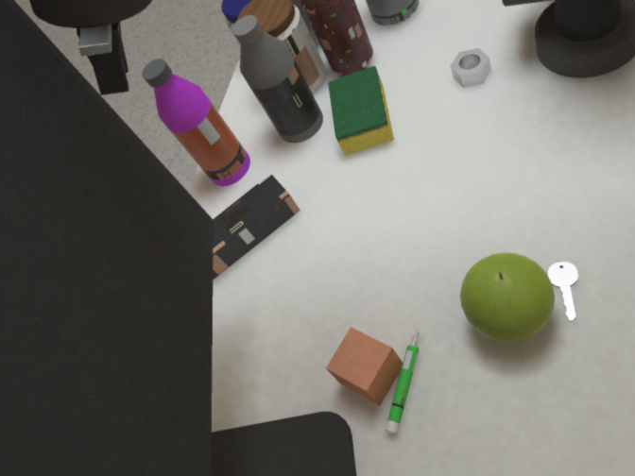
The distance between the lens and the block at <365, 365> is 0.575 m.
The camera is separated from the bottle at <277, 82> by 0.724 m.
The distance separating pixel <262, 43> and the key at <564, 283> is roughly 0.400 m.
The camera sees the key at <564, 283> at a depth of 0.595 m.
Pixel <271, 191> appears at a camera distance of 0.732 m.
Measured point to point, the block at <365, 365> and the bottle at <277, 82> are 0.341 m apart.
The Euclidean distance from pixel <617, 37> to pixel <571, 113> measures 0.088 m.
